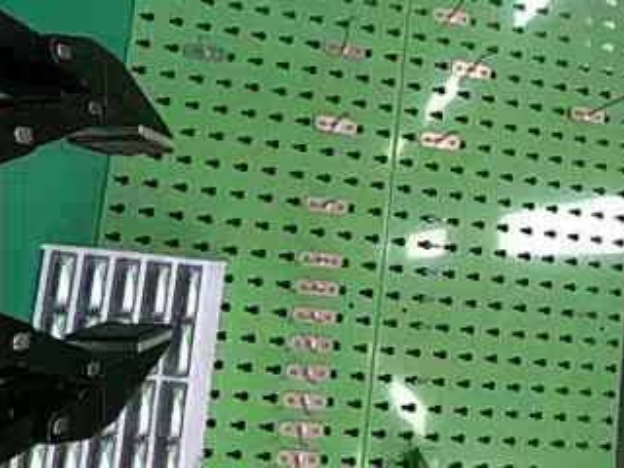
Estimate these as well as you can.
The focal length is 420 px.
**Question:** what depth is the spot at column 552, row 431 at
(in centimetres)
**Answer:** 75.3 centimetres

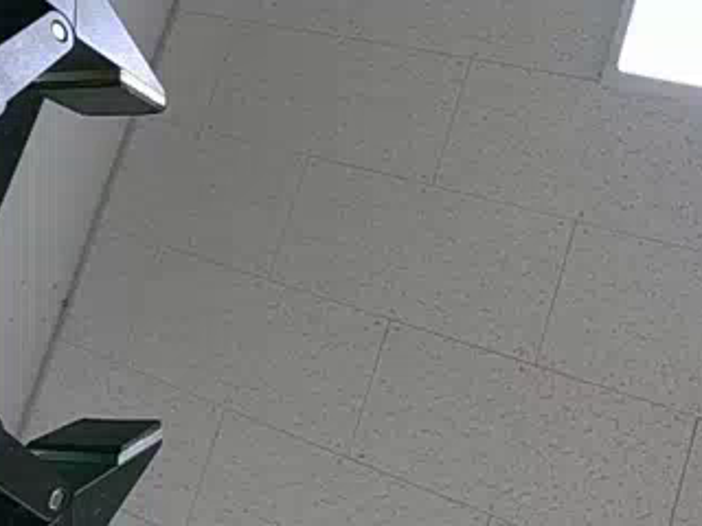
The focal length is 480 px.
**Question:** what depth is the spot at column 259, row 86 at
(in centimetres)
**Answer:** 115.3 centimetres

